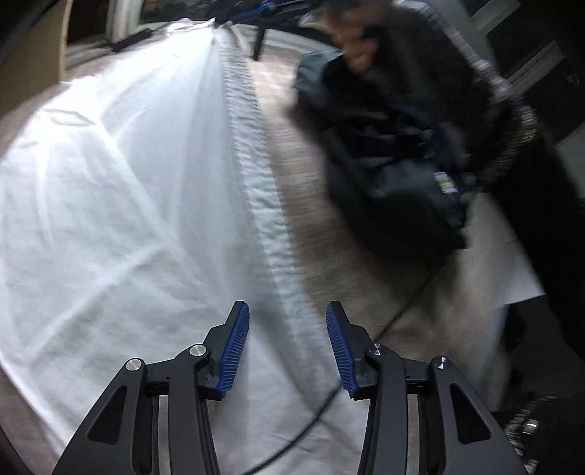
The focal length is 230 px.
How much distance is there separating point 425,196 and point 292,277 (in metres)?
0.159

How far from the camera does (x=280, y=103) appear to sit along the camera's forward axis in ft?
0.756

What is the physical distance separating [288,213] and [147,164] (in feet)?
0.385

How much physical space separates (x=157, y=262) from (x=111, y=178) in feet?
0.251

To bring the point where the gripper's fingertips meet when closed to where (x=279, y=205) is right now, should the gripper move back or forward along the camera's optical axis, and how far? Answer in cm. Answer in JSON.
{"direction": "forward", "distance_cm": 4.4}

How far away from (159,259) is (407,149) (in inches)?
11.17

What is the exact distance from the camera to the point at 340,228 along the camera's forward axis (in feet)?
0.637

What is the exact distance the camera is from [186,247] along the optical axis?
5.18 inches

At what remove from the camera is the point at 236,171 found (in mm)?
166

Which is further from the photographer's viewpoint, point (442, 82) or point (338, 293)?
point (338, 293)

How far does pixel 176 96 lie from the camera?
0.543ft

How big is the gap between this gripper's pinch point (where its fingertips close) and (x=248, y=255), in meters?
0.043

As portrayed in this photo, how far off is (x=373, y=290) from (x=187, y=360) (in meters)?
0.164

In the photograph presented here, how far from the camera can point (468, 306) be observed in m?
0.268

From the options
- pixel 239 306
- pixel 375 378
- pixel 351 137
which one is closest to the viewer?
pixel 375 378

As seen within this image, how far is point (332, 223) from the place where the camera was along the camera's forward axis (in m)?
0.192

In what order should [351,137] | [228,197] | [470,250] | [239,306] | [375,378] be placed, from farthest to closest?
[470,250] > [351,137] > [228,197] > [239,306] > [375,378]

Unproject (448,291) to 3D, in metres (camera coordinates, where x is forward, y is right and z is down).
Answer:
(0.249, 0.218, 0.061)

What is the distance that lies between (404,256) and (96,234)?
0.275 metres

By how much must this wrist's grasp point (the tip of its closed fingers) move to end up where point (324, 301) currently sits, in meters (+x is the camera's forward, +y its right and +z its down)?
(0.032, 0.026, 0.006)

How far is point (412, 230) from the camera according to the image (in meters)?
0.203

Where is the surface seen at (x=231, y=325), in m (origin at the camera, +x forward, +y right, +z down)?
(0.093, -0.026, 0.035)

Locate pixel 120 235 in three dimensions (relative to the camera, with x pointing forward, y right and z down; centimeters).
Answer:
(11.5, -10.9, -0.7)

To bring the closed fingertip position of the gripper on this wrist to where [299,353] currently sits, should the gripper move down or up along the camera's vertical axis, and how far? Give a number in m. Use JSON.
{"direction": "down", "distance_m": 0.037}

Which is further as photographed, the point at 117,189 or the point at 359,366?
the point at 117,189

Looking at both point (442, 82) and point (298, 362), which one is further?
point (298, 362)

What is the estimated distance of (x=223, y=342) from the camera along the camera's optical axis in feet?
0.266
